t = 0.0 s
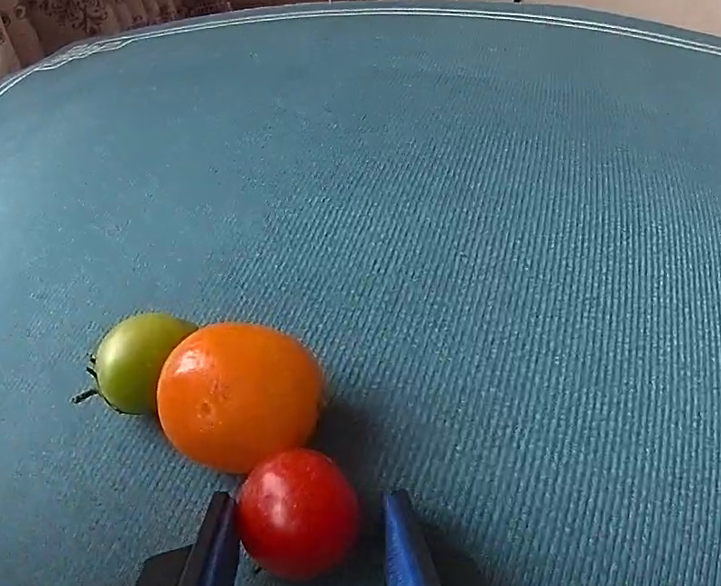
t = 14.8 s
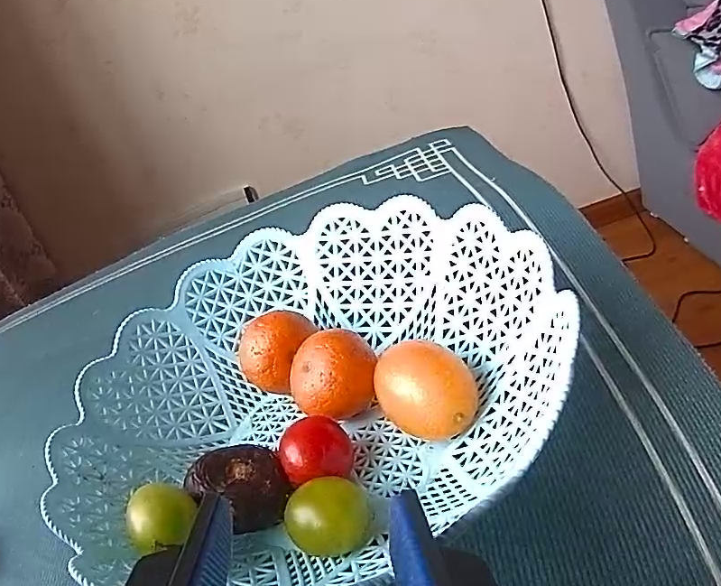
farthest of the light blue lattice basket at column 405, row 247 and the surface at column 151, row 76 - the surface at column 151, row 76
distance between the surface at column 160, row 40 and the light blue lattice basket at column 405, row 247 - 123.1 cm
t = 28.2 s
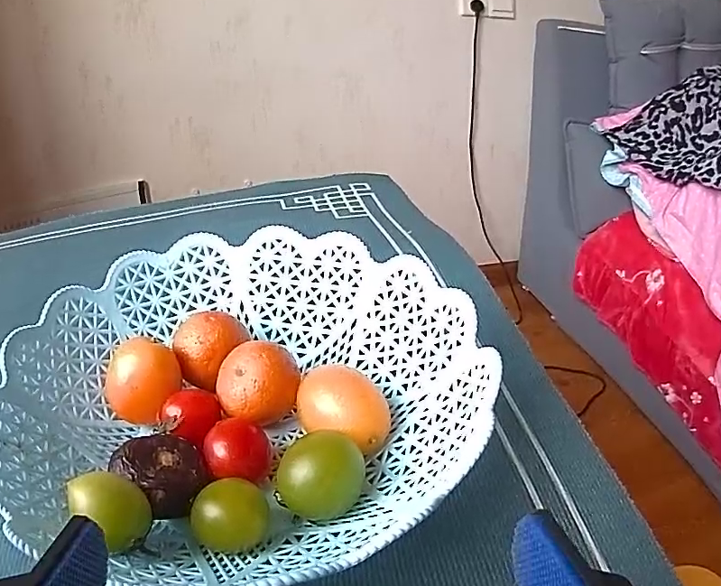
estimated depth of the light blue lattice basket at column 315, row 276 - 29.8 cm
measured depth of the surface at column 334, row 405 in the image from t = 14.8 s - 21.7 cm
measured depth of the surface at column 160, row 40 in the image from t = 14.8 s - 121.3 cm
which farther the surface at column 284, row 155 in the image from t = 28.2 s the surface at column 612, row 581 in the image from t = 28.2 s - the surface at column 284, row 155 in the image from t = 28.2 s
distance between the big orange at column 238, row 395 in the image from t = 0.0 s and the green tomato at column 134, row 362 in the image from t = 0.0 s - 3.8 cm
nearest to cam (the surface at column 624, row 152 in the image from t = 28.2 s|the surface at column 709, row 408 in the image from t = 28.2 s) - the surface at column 709, row 408 in the image from t = 28.2 s
